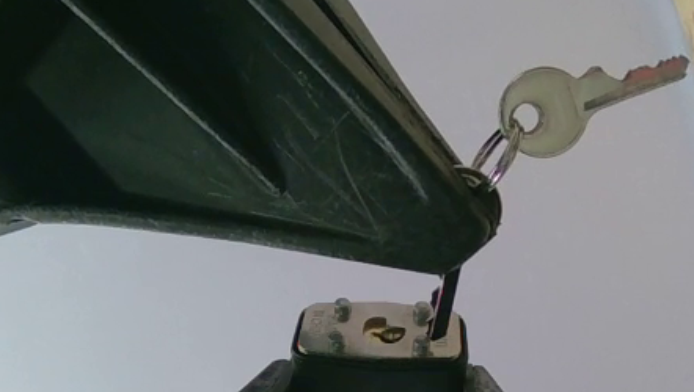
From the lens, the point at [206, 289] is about 73.9cm away.
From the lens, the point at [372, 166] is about 11.0cm away.
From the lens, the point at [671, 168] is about 72.2cm away.
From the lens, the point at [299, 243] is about 11.8cm away.
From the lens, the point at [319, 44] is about 10.4cm away.
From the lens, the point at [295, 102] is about 11.1cm away.
